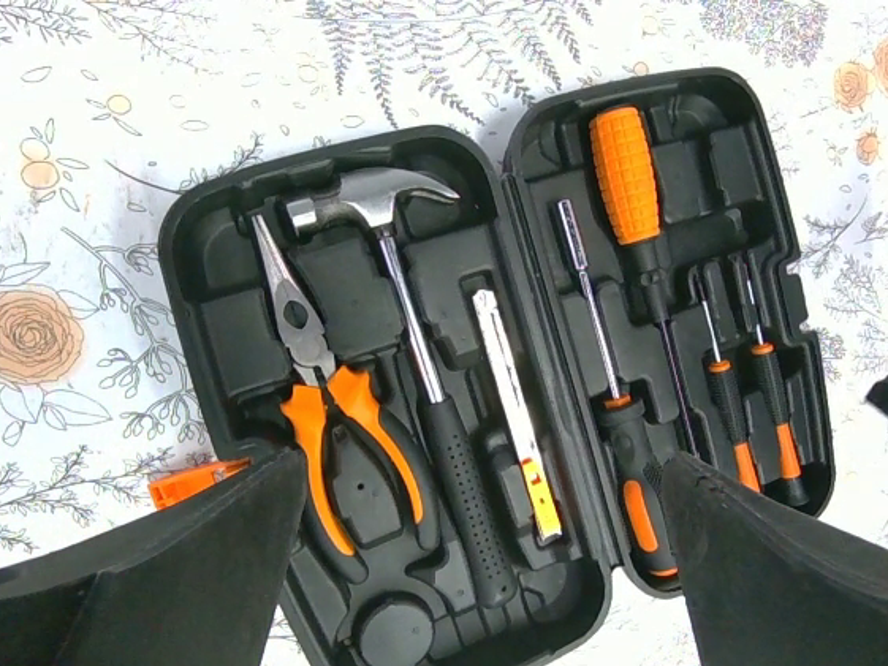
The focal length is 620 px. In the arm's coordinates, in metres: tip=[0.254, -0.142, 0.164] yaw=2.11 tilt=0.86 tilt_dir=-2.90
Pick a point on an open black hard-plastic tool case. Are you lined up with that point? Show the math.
Open black hard-plastic tool case: at (223, 333)
Going straight down, the gripper lands at: (389, 412)
Error right in the picture ≈ -0.067 m
Error up in the picture ≈ 0.034 m
Picture right, in the arm's axes = (cos(yaw), sin(yaw)) = (cos(2.11), sin(2.11)) = (-0.513, 0.858)
Picture up, in the arm's axes = (-sin(yaw), cos(yaw)) = (-0.858, -0.513)
Move = error right × picture right + error up × picture up = -0.067 × (-0.513, 0.858) + 0.034 × (-0.858, -0.513) = (0.005, -0.075) m
Target = tip + move = (0.254, -0.142) + (0.005, -0.075) = (0.259, -0.217) m
Length of the move = √(0.005² + (-0.075)²) = 0.075 m
Lined up (within 0.02 m)? 0.075 ≥ 0.02, so no
